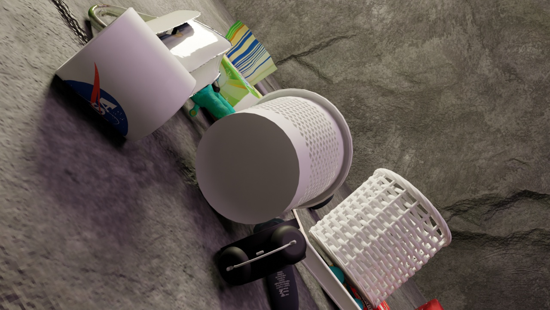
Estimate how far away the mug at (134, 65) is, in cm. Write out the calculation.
Opposite edges: (91, 38), (165, 122)
True span: about 11.1 cm
Span in the image = sqrt((165 - 91)^2 + (122 - 38)^2) = 112 px
Focal length: about 390 px
Distance = focal length * true span / span in the image = 390 * 11.1 / 112 = 38.7 cm
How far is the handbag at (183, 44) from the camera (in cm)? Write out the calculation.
Opposite edges: (97, 4), (214, 82)
True span: about 17.9 cm
Span in the image = sqrt((214 - 97)^2 + (82 - 4)^2) = 141 px
Distance = focal length * true span / span in the image = 390 * 17.9 / 141 = 49.5 cm
